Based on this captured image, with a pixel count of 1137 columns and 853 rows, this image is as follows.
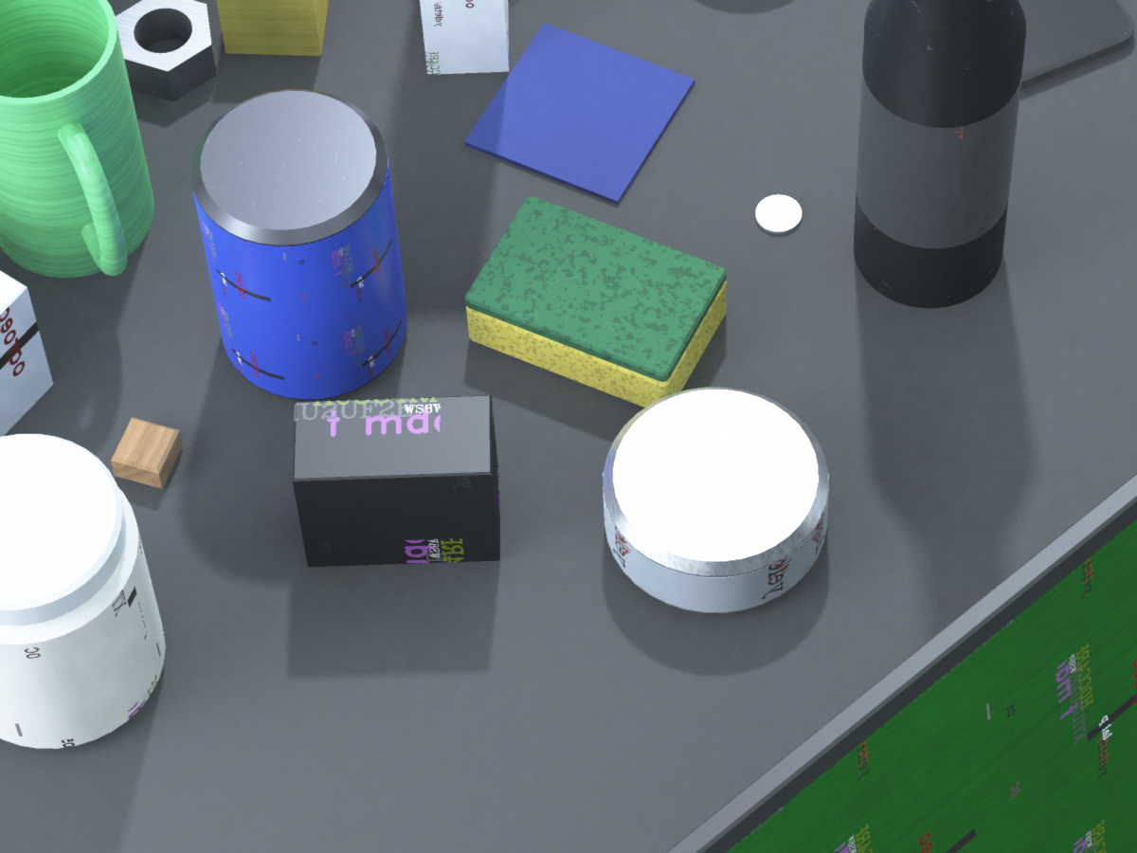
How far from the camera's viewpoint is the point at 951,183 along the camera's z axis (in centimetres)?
137.9

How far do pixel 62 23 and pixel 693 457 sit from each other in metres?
0.307

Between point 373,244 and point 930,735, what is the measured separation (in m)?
0.353

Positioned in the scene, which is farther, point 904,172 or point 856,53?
point 856,53

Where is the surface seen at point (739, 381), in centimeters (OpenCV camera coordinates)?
(6.7, -1.8, 143.0)

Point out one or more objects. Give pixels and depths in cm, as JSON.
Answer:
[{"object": "nut", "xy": [172, 65], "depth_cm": 150.3}, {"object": "box", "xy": [397, 480], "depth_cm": 133.9}]

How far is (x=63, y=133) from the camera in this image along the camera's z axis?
139.0 cm

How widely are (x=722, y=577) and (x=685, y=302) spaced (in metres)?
0.127

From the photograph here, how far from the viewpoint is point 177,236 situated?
58.24 inches

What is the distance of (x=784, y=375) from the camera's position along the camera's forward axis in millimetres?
1431

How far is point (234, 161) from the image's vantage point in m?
1.360

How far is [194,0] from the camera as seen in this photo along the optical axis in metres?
1.549

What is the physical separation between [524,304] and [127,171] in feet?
0.552

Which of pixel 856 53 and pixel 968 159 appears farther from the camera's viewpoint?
pixel 856 53

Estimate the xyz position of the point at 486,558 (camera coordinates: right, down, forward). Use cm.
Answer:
(-3.1, 5.0, 138.5)

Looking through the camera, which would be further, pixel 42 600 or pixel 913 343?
pixel 913 343

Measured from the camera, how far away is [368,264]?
1374 millimetres

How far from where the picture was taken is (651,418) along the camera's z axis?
1.379 metres
